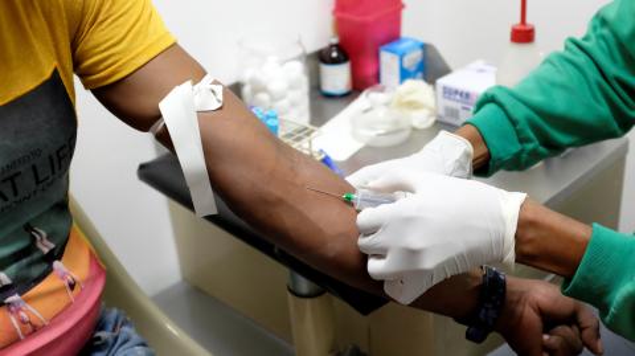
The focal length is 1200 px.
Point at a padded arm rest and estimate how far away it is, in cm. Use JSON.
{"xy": [241, 230], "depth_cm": 141.9}
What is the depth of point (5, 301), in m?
1.208
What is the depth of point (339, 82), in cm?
179.9
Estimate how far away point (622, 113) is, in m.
1.448
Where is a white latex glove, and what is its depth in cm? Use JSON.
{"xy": [435, 230], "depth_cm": 118.8}
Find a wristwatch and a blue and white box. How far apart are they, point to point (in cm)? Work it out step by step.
Wristwatch: at (487, 306), depth ≈ 130.7 cm
Blue and white box: at (462, 91), depth ≈ 163.9 cm
Difference in the image plane ≈ 25.9 cm
Depth difference = 163.9 − 130.7 = 33.2 cm
Distance = √(difference in the image plane² + depth difference²) = √(25.9² + 33.2²) = 42.1 cm
